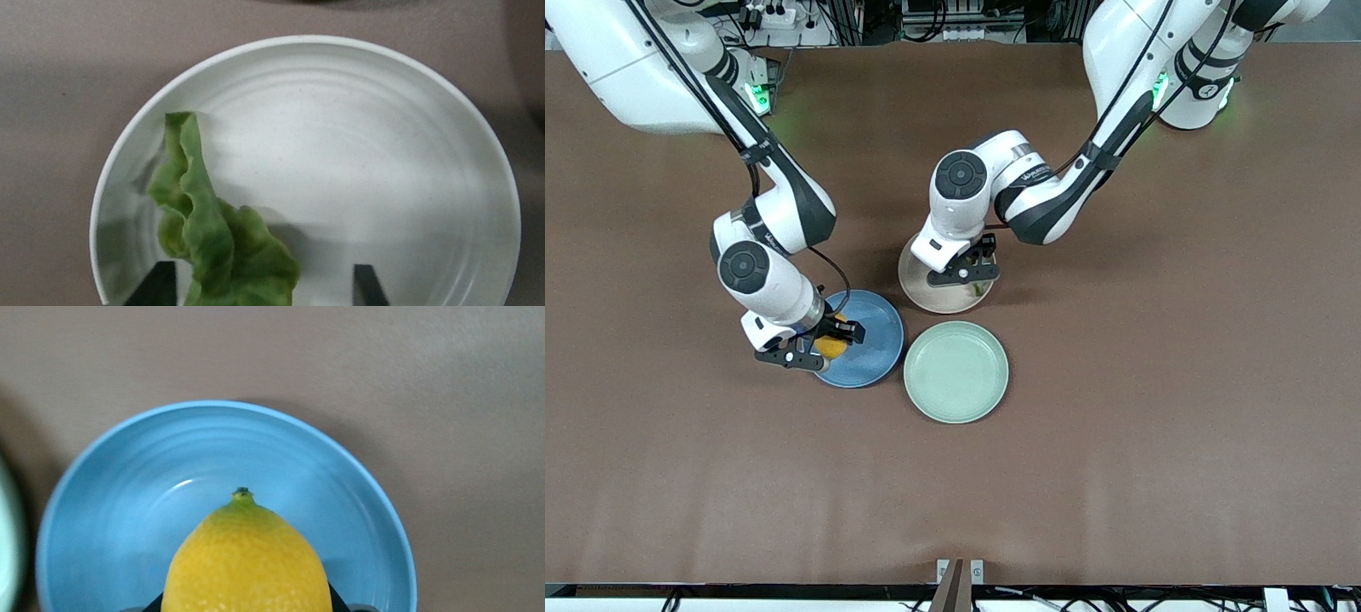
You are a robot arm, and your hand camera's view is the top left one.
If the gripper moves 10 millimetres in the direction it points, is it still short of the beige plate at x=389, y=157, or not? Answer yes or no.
Yes

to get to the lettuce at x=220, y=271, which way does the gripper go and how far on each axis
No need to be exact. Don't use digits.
Left seventeen millimetres, up thirteen millimetres, back nine millimetres

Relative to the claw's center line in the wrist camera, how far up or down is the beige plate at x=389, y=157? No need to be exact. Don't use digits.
Up fifty-two millimetres

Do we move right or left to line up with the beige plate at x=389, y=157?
Right

